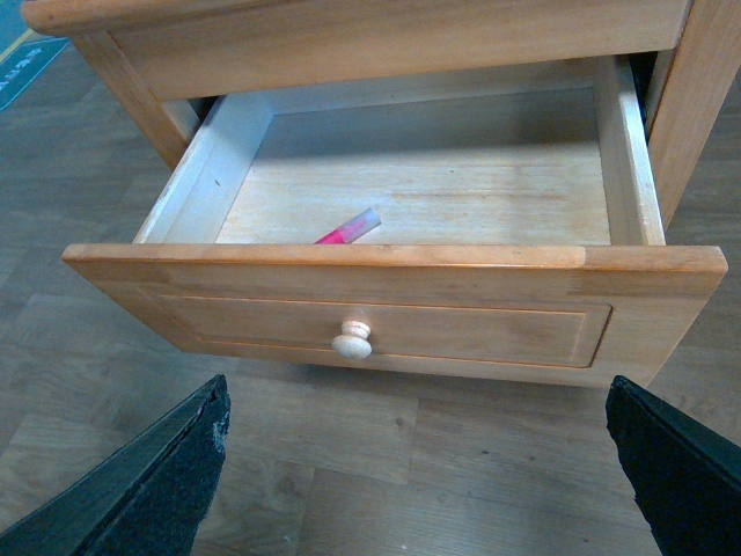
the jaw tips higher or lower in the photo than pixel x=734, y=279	lower
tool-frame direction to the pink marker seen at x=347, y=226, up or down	down
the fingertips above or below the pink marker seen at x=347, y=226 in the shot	below
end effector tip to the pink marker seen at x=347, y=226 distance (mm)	300
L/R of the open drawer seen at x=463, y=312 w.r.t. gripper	right
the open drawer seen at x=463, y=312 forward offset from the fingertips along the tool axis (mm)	139
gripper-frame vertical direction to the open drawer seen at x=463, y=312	down
